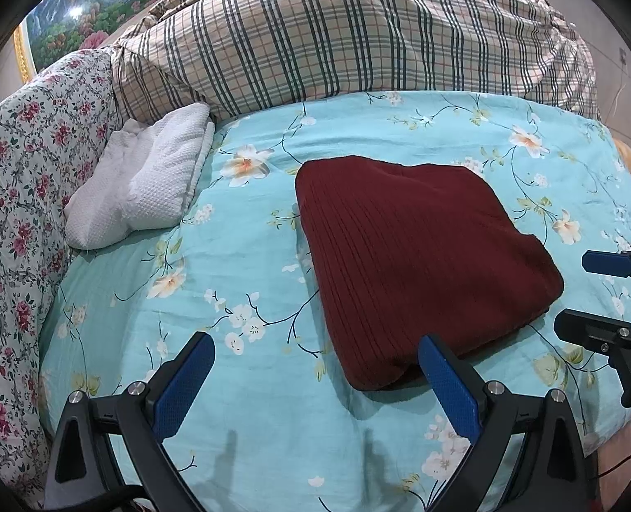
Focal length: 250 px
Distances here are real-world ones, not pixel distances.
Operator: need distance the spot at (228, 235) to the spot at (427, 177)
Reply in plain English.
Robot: 271 mm or so.
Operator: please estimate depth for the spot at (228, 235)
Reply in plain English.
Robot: The depth is 330 mm.
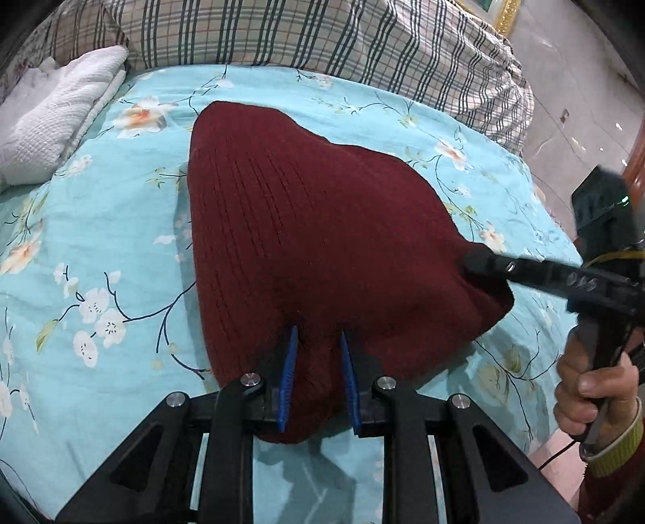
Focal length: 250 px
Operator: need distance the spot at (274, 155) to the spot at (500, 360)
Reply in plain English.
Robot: 268 mm or so.
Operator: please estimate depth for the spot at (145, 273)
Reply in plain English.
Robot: The depth is 145 mm.
